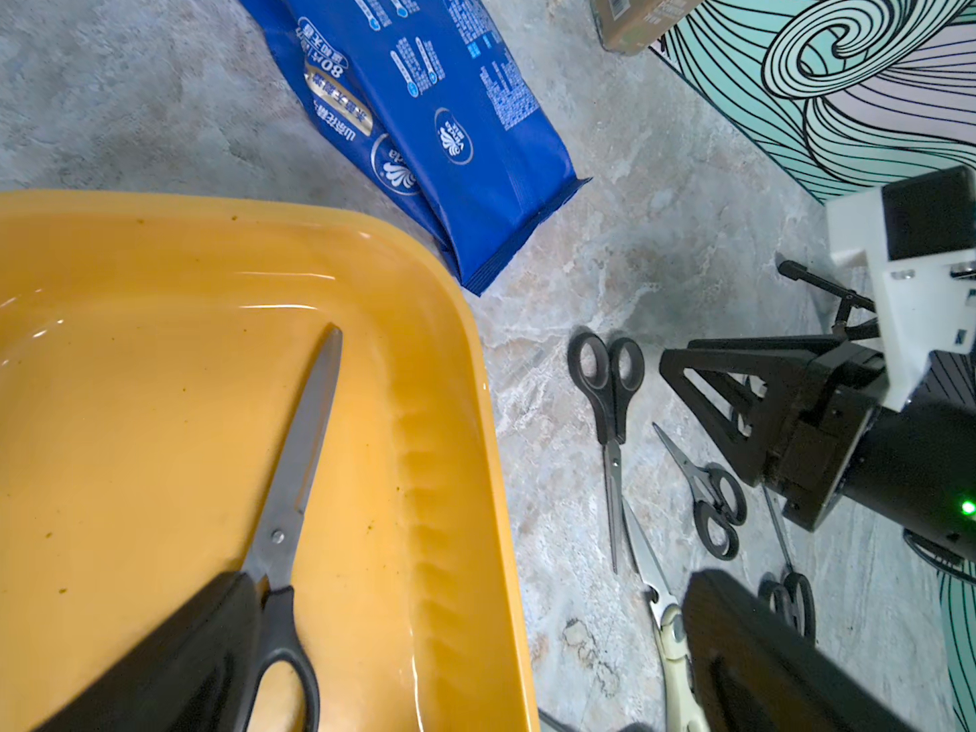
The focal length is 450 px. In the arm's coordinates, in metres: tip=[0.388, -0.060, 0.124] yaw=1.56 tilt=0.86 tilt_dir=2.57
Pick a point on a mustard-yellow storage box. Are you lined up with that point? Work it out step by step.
Mustard-yellow storage box: pixel (43, 261)
Spot straight below the gripper: (330, 523)
Error right in the picture ≈ -0.094 m
Error up in the picture ≈ 0.075 m
Picture right, in the arm's axes = (cos(yaw), sin(yaw)) = (cos(1.56), sin(1.56)) = (0.011, 1.000)
Picture up, in the arm's axes = (-sin(yaw), cos(yaw)) = (-1.000, 0.011)
Move = error right * picture right + error up * picture up = -0.094 * (0.011, 1.000) + 0.075 * (-1.000, 0.011) = (-0.076, -0.093) m
Target = tip + move = (0.388, -0.060) + (-0.076, -0.093) = (0.312, -0.153) m
Distance to move = sqrt((-0.076)^2 + (-0.093)^2) = 0.120 m
Lined up (within 0.02 m)? 0.120 >= 0.02, so no
